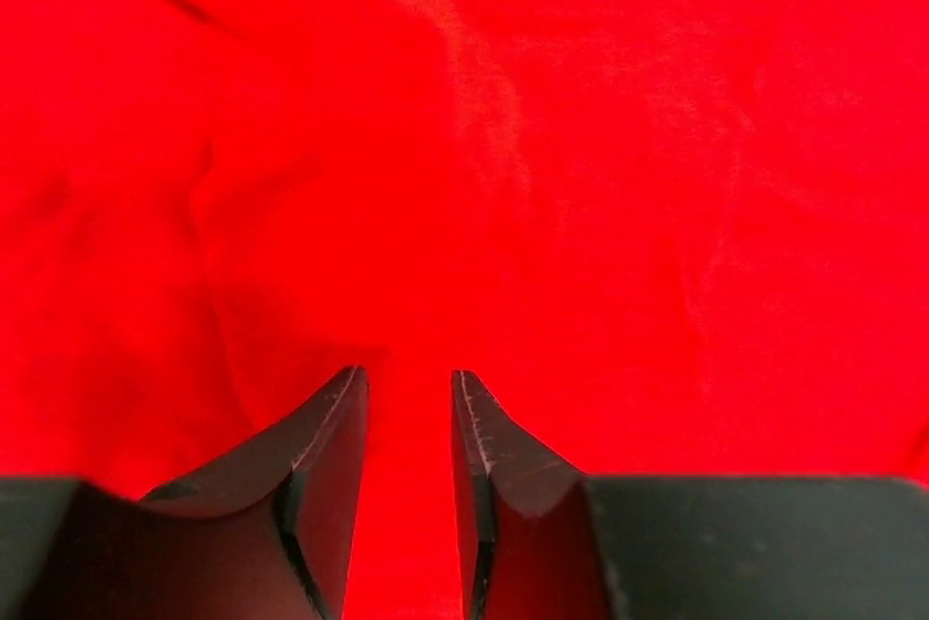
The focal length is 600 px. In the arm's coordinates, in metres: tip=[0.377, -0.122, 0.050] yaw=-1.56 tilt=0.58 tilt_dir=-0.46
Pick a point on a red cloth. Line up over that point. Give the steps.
Red cloth: at (614, 178)
Where the gripper would land: (375, 328)
Offset right in the picture ≈ 0.075 m
Offset up in the picture ≈ 0.042 m
Picture right, in the arm's axes = (cos(yaw), sin(yaw)) = (cos(-1.56), sin(-1.56)) = (0.011, -1.000)
Picture up, in the arm's axes = (-sin(yaw), cos(yaw)) = (1.000, 0.011)
Move = offset right × picture right + offset up × picture up = 0.075 × (0.011, -1.000) + 0.042 × (1.000, 0.011) = (0.043, -0.075) m
New position = tip + move = (0.377, -0.122) + (0.043, -0.075) = (0.420, -0.197) m
Length of the move = √(0.043² + (-0.075)²) = 0.086 m
Lined up already (within 0.02 m)? 0.086 ≥ 0.02, so no
